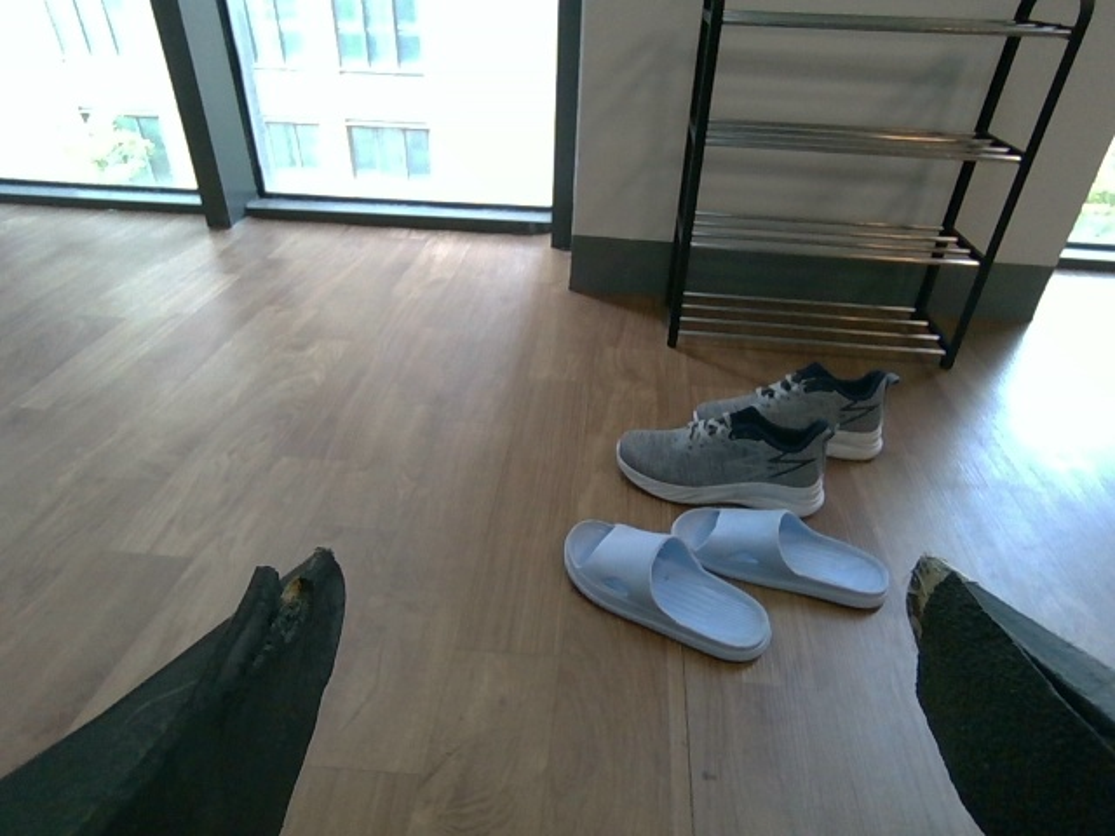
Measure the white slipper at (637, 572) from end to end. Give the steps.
Real size ≈ 22.8 cm
Opposite edges: (565, 542), (768, 628)
Size in the image = √((768 - 565)² + (628 - 542)²) = 220 px
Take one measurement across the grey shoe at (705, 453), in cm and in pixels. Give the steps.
Real size ≈ 25.3 cm
Opposite edges: (617, 444), (823, 467)
Size in the image = √((823 - 617)² + (467 - 444)²) = 207 px
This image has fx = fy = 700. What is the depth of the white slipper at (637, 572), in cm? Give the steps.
Depth = focal length · real size / size in the image = 700 · 22.8 / 220 = 72.5 cm
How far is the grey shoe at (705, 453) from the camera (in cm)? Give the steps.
Depth = focal length · real size / size in the image = 700 · 25.3 / 207 = 85.6 cm
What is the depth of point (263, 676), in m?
0.077
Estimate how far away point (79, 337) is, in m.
1.223
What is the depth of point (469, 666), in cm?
65.5
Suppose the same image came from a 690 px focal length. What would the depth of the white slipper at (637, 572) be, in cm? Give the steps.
Depth = focal length · real size / size in the image = 690 · 22.8 / 220 = 71.5 cm
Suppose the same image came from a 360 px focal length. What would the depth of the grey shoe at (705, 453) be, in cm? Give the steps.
Depth = focal length · real size / size in the image = 360 · 25.3 / 207 = 44.0 cm
